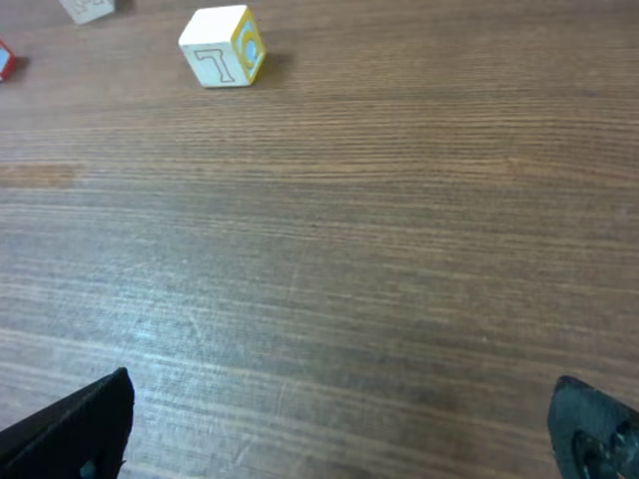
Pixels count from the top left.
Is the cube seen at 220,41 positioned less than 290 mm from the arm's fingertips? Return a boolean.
True
